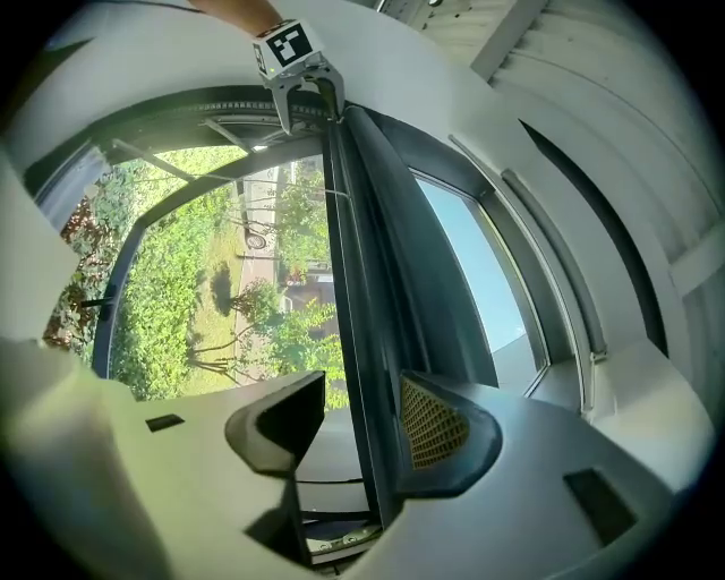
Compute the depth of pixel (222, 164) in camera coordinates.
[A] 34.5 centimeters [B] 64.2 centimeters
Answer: [A] 34.5 centimeters
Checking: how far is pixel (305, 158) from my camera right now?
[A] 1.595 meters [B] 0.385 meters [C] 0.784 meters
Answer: [B] 0.385 meters
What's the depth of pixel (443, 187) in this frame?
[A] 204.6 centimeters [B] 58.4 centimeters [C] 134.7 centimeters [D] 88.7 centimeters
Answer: [B] 58.4 centimeters
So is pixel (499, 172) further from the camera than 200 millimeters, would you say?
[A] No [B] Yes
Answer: [B] Yes
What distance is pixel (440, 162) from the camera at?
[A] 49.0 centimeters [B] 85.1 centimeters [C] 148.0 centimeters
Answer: [A] 49.0 centimeters
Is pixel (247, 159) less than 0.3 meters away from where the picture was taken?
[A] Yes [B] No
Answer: [B] No
